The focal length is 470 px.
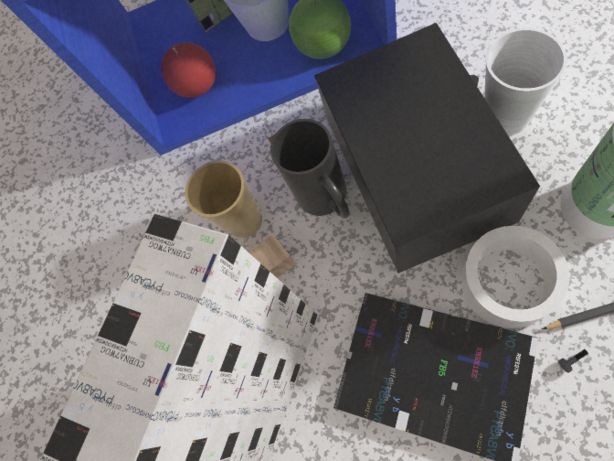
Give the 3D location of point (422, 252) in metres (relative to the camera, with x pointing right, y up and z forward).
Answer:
(0.123, -0.024, 0.494)

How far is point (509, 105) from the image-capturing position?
1.632 feet

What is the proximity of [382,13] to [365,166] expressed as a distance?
22.8 centimetres

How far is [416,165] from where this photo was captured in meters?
0.467

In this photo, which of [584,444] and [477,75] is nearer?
[584,444]

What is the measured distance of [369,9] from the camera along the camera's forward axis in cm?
63.3

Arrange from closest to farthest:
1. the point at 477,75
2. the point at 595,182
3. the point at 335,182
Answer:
1. the point at 595,182
2. the point at 335,182
3. the point at 477,75

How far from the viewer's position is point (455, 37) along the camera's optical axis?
2.056 ft

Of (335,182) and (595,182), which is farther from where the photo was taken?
(335,182)

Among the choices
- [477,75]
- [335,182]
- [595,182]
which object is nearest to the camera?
[595,182]

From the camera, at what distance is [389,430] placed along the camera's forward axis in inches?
18.98

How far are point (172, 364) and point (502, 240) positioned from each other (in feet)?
1.191

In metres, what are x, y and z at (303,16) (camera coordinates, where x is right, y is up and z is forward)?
(-0.003, 0.265, 0.584)

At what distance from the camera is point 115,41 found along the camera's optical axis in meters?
0.629

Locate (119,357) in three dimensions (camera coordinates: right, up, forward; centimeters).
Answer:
(-10.4, -7.0, 26.6)

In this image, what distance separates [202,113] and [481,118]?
37.3 cm

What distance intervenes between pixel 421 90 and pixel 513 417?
1.133ft

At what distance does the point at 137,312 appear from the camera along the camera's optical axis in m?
0.273

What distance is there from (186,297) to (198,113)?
1.450 feet

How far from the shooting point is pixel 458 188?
450 millimetres

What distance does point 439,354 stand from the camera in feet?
1.585

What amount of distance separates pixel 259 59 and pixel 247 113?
8.6 cm
